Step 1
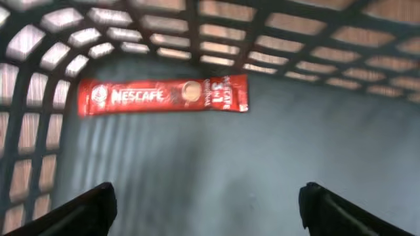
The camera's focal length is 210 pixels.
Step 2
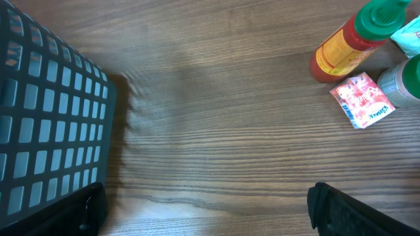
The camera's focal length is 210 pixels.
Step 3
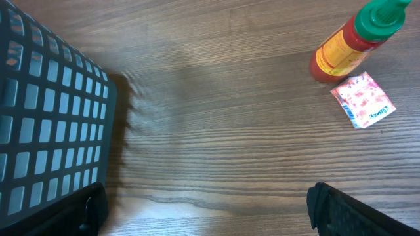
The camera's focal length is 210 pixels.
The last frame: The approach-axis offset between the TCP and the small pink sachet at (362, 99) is 9 inches.
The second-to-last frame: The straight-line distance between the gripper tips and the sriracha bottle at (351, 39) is 10 inches.
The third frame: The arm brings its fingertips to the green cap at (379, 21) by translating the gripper 6 inches to the right, 3 inches up and 6 inches forward.
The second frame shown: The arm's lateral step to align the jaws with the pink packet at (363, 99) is 9 inches to the right.
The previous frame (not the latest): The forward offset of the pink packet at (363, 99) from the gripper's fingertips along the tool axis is 9 inches.
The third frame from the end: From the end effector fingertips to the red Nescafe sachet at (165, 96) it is 5 inches.
